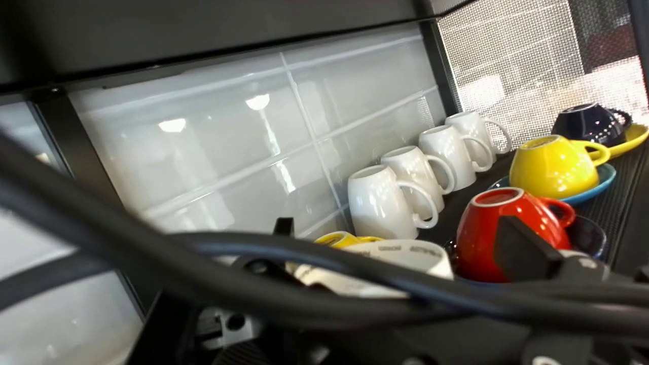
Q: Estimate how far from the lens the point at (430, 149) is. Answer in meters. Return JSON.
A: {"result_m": 0.607}
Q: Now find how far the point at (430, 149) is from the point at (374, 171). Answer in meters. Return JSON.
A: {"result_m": 0.147}
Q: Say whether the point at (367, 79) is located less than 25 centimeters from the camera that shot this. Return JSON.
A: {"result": false}
